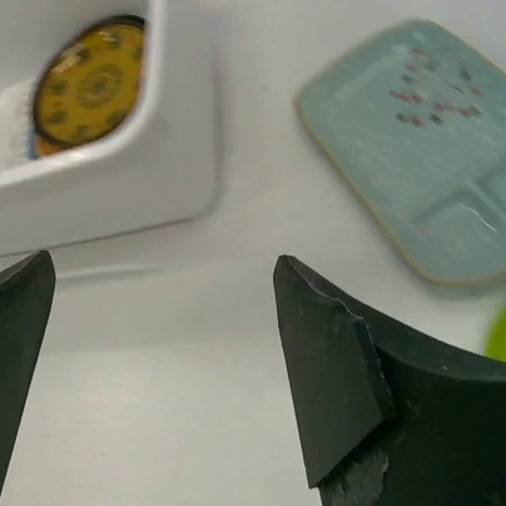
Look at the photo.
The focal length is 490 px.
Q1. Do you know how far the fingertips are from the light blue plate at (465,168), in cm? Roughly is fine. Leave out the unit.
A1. 29

